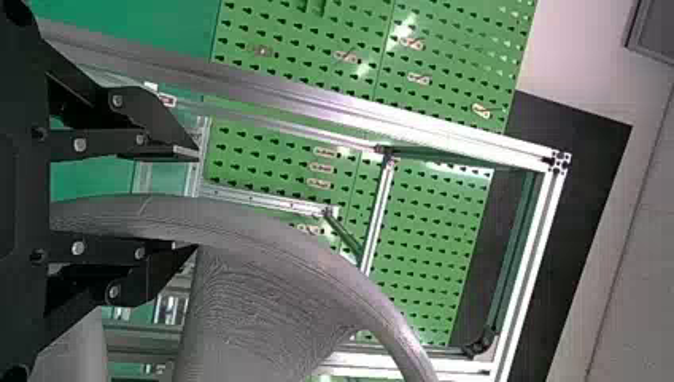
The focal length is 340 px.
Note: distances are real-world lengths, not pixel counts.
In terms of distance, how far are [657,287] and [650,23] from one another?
1.098 metres

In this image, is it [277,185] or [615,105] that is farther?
[615,105]

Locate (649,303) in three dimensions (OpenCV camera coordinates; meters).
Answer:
(1.326, 0.464, 1.441)

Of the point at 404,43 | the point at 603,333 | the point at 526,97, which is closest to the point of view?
the point at 404,43

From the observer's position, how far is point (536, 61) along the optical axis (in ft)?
4.362

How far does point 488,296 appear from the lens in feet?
4.376

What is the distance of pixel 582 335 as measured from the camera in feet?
4.955

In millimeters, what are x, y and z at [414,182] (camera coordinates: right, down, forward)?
(265, -38, 1167)

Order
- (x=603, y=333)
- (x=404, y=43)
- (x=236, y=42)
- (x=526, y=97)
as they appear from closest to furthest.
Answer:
(x=236, y=42), (x=404, y=43), (x=526, y=97), (x=603, y=333)

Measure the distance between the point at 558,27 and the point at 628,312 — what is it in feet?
4.105

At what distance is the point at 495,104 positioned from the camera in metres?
1.212

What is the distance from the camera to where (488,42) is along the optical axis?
3.888 feet

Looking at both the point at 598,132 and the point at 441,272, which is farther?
the point at 598,132

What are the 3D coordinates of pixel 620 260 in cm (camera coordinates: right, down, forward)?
(128.0, 30.0, 152.7)

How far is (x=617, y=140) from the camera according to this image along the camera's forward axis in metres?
1.433

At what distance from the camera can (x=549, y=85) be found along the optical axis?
1.351m

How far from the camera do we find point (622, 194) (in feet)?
4.857

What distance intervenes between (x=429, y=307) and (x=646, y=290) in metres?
1.019

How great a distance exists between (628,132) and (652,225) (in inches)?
16.24

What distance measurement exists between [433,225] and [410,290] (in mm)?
241

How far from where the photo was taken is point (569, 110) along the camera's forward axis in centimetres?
136.4

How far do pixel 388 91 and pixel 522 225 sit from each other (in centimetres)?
89.4

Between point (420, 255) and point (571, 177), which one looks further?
point (571, 177)
